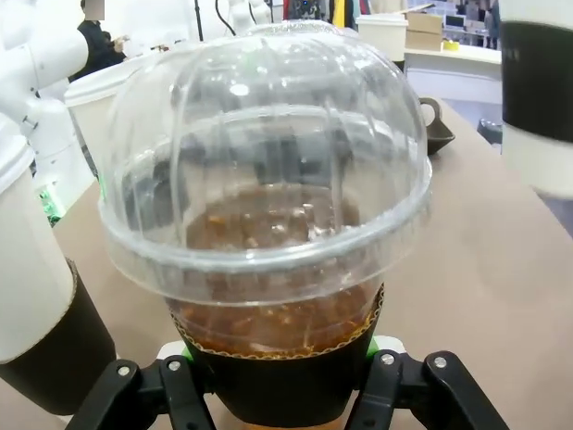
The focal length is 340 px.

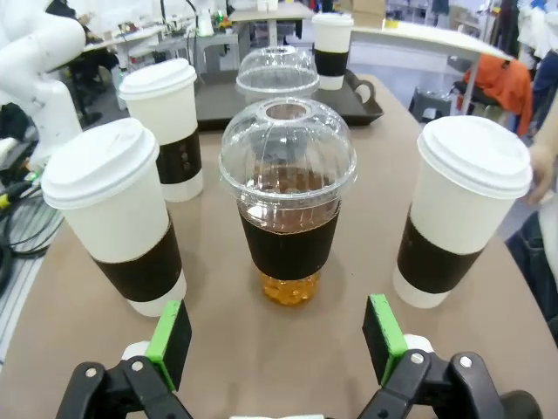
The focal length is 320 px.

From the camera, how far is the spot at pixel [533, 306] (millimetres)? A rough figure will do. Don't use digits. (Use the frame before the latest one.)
two hundred millimetres
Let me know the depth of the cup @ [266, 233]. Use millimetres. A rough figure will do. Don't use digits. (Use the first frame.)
seventy-five millimetres
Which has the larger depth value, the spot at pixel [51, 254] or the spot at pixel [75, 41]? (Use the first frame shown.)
the spot at pixel [75, 41]
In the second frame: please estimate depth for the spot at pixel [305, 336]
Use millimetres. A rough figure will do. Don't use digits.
two hundred sixty-three millimetres
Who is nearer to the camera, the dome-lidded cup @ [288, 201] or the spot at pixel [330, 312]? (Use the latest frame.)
the dome-lidded cup @ [288, 201]
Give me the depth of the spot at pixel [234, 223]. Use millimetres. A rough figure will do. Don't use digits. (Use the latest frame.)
three hundred sixty-eight millimetres
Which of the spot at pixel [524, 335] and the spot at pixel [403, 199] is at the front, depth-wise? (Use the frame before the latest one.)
the spot at pixel [403, 199]
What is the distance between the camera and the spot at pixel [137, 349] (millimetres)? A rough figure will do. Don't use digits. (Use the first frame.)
two hundred seven millimetres
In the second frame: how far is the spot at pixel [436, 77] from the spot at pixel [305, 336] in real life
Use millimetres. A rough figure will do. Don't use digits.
four thousand five hundred forty-eight millimetres
